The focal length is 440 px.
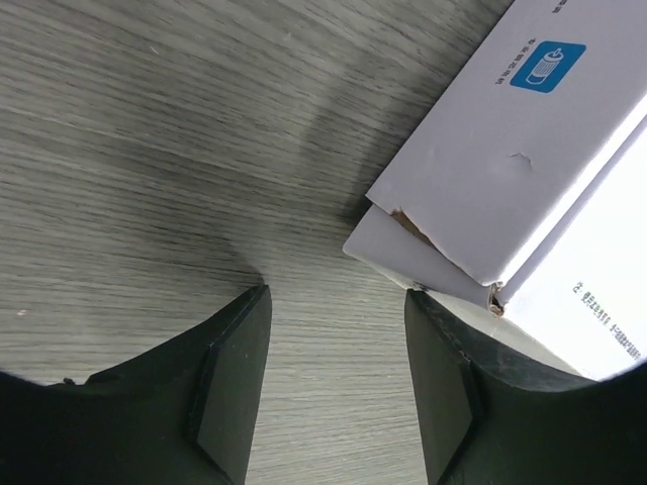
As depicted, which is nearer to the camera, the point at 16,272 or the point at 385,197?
the point at 16,272

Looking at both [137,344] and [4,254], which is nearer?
[4,254]

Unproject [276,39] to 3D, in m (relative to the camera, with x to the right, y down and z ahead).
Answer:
(-0.012, -0.053, 0.116)

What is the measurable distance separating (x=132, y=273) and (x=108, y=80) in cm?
5.3

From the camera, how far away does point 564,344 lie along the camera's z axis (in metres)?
0.131

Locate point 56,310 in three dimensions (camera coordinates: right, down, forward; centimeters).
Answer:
(-7.4, 1.9, 12.5)

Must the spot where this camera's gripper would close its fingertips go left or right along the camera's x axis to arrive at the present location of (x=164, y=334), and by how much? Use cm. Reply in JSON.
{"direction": "left", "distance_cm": 5.5}

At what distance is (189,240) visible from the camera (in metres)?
0.132

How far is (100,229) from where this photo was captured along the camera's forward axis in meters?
0.119

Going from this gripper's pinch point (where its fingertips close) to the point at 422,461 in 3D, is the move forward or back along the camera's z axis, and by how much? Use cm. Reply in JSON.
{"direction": "forward", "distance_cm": 11.5}

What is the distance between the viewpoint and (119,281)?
12.9 centimetres

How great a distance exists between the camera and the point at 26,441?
0.041 metres

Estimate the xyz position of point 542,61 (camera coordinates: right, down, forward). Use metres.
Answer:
(0.061, -0.050, 0.118)

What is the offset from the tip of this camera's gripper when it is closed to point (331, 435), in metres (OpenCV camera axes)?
(0.000, 0.075, 0.061)

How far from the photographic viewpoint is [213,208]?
13.0 cm

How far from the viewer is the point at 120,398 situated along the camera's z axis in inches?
2.02

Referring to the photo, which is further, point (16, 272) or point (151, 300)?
point (151, 300)

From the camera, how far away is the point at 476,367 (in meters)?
0.077

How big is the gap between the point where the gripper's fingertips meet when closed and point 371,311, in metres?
0.037

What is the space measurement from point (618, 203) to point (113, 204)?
131 mm

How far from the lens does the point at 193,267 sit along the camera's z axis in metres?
0.136

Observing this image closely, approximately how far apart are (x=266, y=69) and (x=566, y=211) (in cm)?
8.5

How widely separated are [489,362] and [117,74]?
0.104 meters

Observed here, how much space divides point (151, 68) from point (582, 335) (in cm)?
14.6

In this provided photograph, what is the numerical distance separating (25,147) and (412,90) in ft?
0.354
